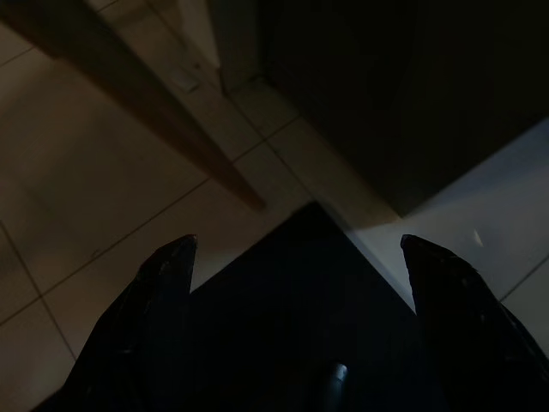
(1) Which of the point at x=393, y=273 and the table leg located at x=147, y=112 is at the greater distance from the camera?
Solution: the point at x=393, y=273
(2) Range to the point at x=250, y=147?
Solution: 31.6 inches
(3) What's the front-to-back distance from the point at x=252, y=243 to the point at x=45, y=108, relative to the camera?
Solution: 4.4 inches
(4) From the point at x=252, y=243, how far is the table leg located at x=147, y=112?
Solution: 16.7 inches
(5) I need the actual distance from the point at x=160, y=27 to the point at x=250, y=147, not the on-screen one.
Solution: 16.8 inches
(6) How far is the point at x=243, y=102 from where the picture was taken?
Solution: 33.0 inches
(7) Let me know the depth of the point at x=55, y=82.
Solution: 33.2 inches
